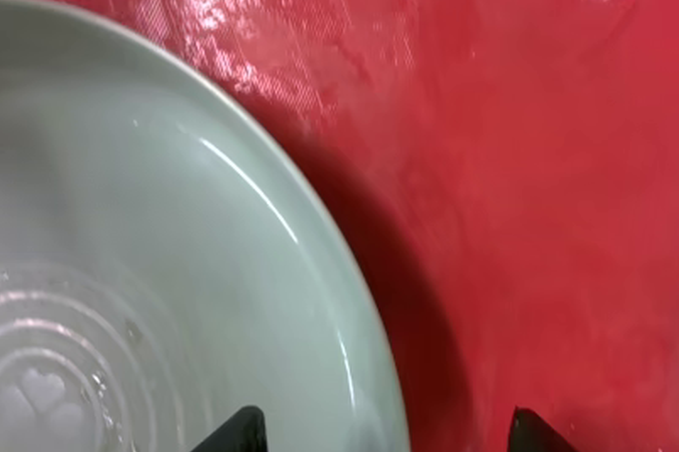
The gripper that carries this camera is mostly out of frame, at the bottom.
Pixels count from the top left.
You point straight at the white plate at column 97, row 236 after moving 0.064 m to the left and 0.020 m up.
The remaining forward travel before the fingers are even with the white plate is 0.036 m.
